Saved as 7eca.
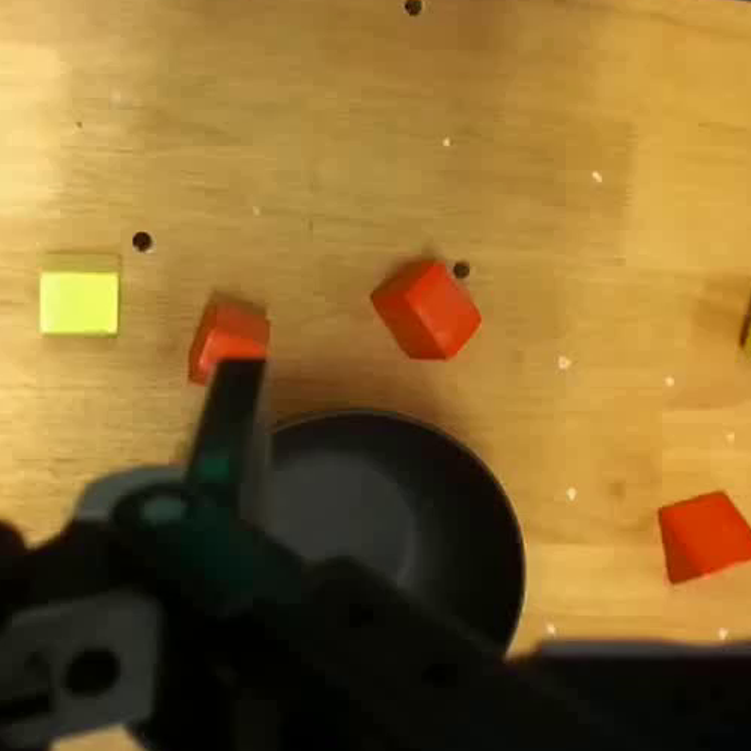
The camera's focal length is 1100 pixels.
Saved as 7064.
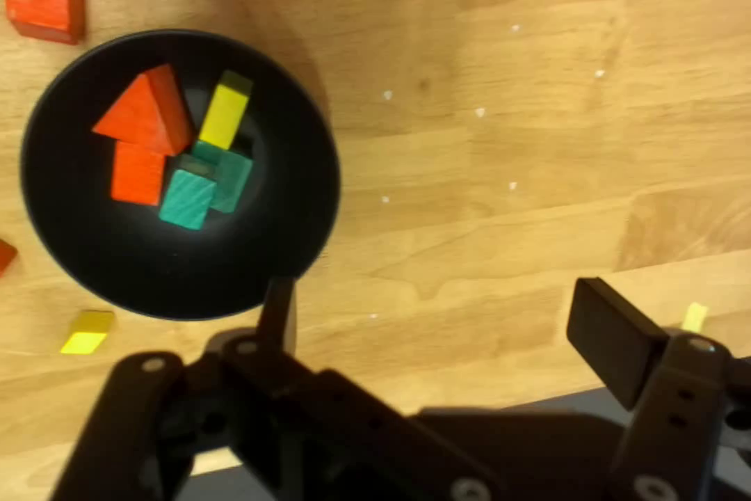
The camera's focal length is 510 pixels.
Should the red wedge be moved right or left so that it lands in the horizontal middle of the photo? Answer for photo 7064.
Right
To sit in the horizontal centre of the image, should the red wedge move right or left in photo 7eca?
Left
